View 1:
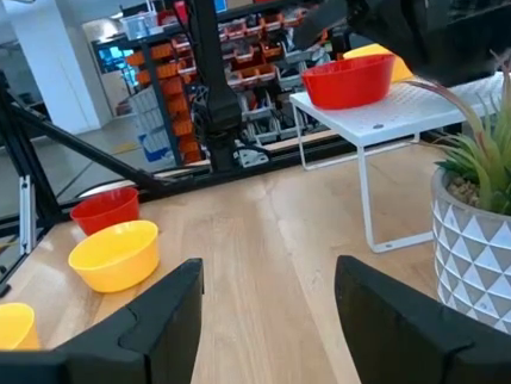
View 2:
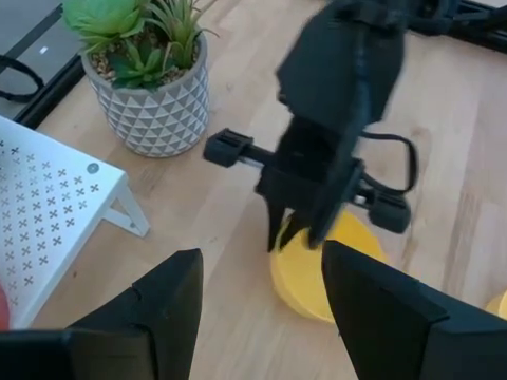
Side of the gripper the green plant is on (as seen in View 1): right
